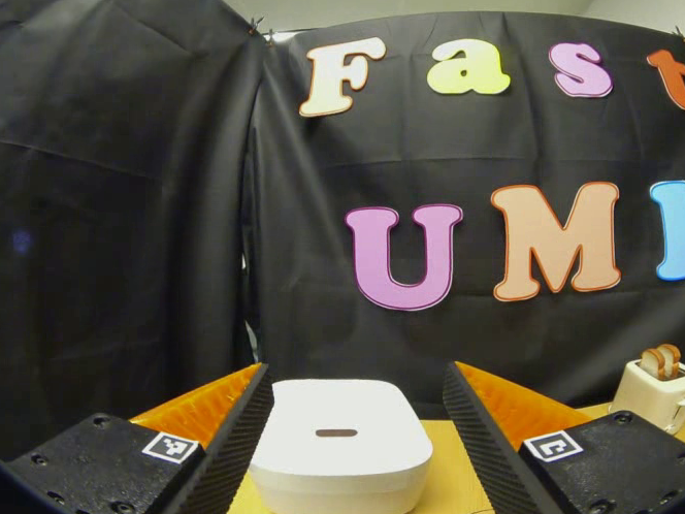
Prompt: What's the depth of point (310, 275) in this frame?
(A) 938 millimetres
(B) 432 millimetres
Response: A

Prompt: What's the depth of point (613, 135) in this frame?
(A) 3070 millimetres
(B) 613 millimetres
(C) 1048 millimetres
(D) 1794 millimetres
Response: B

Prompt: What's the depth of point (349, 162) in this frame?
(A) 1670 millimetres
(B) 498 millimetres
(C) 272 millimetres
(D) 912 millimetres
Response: D

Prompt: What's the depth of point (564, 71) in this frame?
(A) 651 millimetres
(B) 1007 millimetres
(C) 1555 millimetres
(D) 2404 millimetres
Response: A

